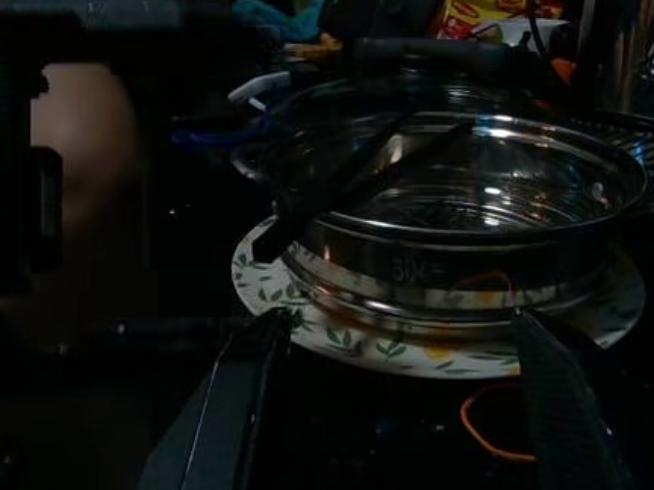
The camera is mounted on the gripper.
Q1. is point 318,356 nearer to camera compared to point 208,378
(Y/N)
A1. N

Q2. is point 498,145 nearer to camera compared to point 386,319
(Y/N)
A2. N

Q3. is point 162,18 nearer to camera compared to point 501,372
(Y/N)
A3. Y

Q4. Say how far point 498,145 is from point 453,31. Reply in plain English.
A4. It comes to 47.5 centimeters.

Q5. Give me the range from the camera to point 453,31. Reply in plain English.
A5. Its depth is about 74.0 centimeters.

